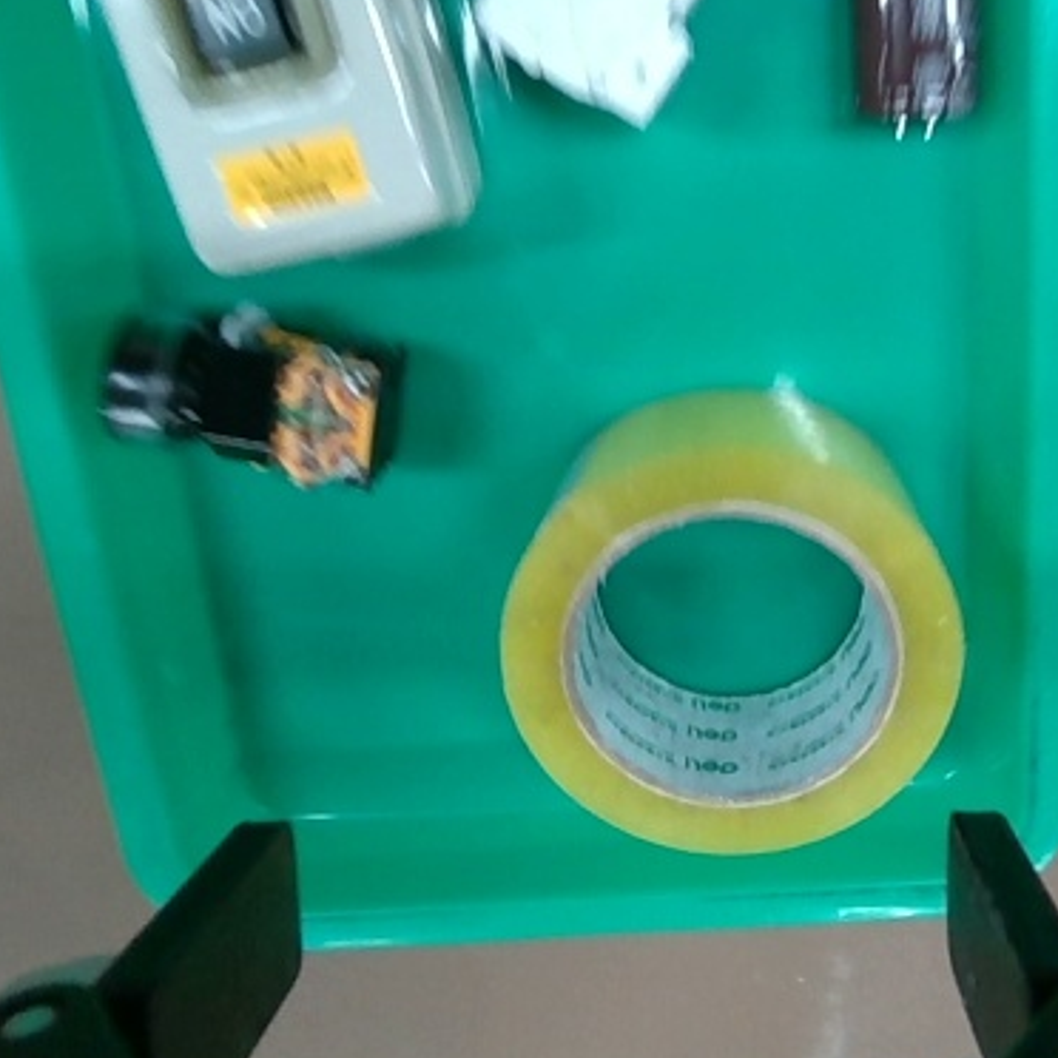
Straight-line distance, the tape near (x=684, y=766) to the green tray near (x=285, y=652): 12.2 cm.
A grasp on the tape requires a jaw opening of about 10.8 cm.
